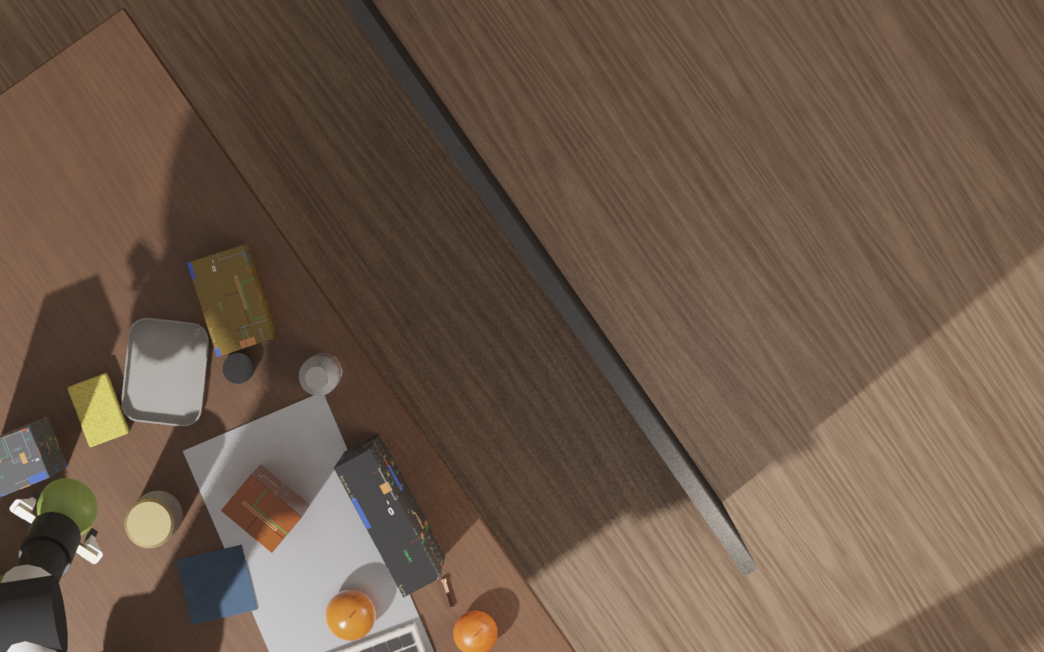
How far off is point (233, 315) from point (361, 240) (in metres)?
0.741

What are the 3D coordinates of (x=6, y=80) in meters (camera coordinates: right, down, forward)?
(-0.786, -0.375, 5.518)

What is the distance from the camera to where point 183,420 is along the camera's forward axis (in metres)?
4.875

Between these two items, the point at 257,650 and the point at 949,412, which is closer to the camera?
the point at 257,650

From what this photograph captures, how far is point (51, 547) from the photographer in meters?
4.526

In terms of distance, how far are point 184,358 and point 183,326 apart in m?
0.043

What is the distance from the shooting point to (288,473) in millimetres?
4878

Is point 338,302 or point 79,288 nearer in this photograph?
point 79,288

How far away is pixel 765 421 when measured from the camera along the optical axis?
553.6 centimetres

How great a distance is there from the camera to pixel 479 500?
5.544 m

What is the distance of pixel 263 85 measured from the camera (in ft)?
18.098

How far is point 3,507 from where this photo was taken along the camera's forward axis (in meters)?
4.885

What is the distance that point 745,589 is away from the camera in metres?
5.548

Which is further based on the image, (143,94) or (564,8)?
(564,8)

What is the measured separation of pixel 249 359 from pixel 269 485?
0.194m

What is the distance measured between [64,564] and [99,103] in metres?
0.680

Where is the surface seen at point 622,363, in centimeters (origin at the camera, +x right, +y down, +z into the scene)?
(14.6, 5.5, 524.2)

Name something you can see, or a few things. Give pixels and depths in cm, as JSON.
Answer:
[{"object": "bottle", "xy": [320, 374], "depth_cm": 473.8}]
